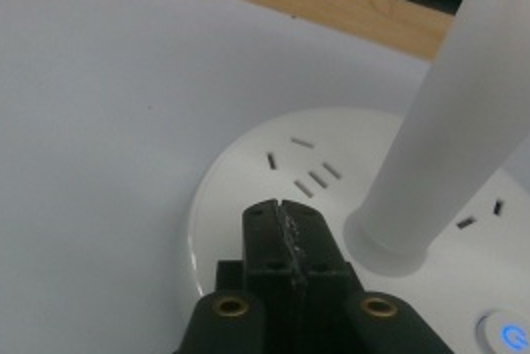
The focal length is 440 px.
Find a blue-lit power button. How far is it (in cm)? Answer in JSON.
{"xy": [509, 337], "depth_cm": 11.2}
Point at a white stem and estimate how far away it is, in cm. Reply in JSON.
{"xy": [491, 97], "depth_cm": 7.3}
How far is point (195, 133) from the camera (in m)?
0.186
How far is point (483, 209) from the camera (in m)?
0.136
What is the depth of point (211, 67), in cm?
21.2
